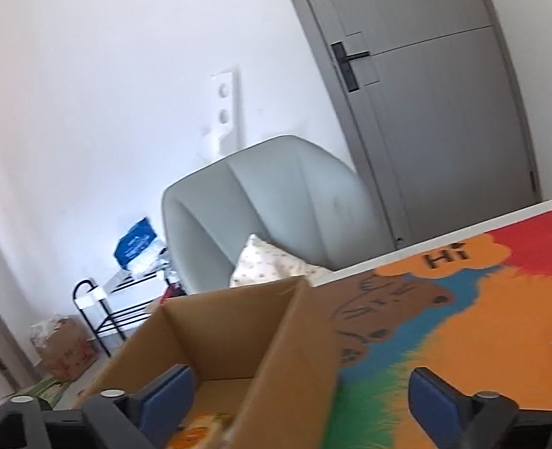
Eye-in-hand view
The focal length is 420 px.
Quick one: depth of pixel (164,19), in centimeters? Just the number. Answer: 177.8
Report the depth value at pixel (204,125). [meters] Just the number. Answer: 1.923
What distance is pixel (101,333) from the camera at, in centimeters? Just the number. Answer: 231.1
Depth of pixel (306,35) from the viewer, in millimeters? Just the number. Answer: 1729
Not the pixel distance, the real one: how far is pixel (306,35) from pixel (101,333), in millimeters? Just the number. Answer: 1977
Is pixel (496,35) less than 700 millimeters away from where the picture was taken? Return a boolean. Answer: False
